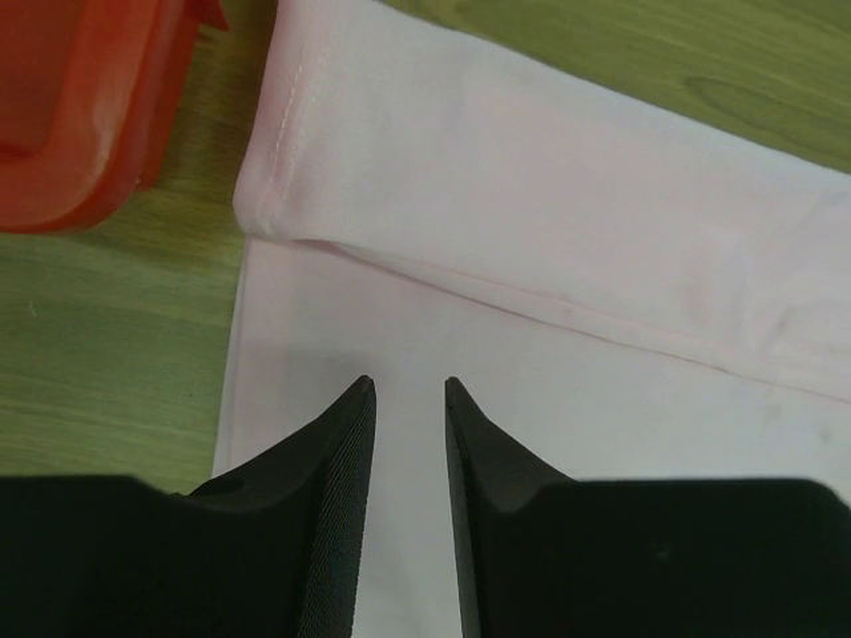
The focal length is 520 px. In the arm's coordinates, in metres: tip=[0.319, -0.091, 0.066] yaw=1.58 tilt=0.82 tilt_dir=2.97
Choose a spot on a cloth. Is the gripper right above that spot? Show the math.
Cloth: at (583, 253)
Going straight down, the gripper lands at: (388, 366)
Gap right in the picture ≈ 0.076 m
Gap up in the picture ≈ 0.042 m
Picture right, in the arm's axes = (cos(yaw), sin(yaw)) = (cos(1.58), sin(1.58)) = (-0.009, 1.000)
Picture up, in the arm's axes = (-sin(yaw), cos(yaw)) = (-1.000, -0.009)
Move = gap right × picture right + gap up × picture up = 0.076 × (-0.009, 1.000) + 0.042 × (-1.000, -0.009) = (-0.043, 0.076) m
Target = tip + move = (0.319, -0.091) + (-0.043, 0.076) = (0.276, -0.015) m
Distance to move = √((-0.043)² + 0.076²) = 0.087 m
Lined up (within 0.02 m)? 0.087 ≥ 0.02, so no
